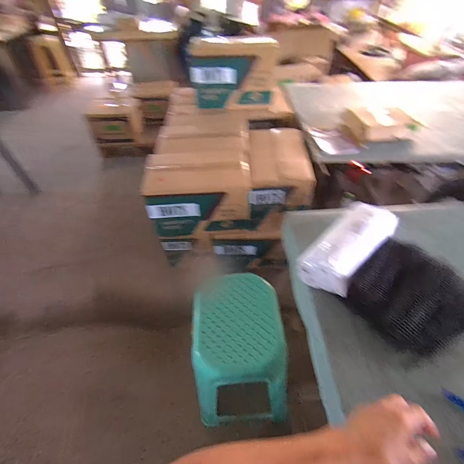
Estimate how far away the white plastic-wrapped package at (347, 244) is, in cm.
57.7
